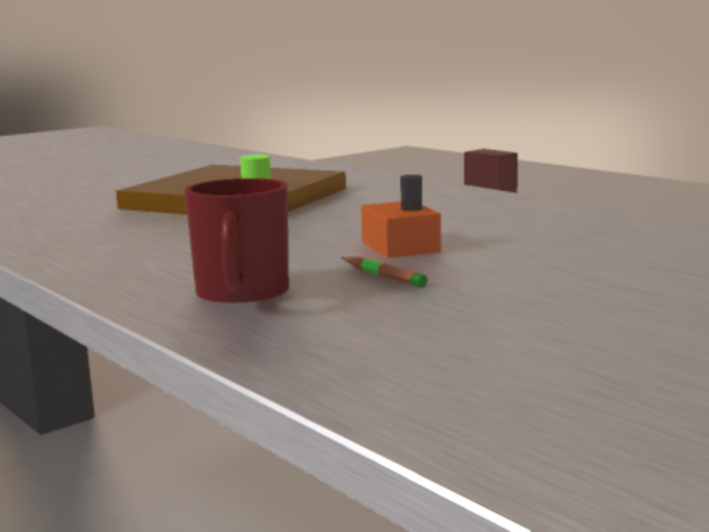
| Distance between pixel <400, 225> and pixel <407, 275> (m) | 0.085 |
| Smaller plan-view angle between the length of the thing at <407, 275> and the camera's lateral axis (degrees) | 51 |
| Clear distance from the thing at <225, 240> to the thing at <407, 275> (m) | 0.059 |
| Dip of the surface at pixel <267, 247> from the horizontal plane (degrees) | 88 |
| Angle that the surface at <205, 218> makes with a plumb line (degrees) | 2 |
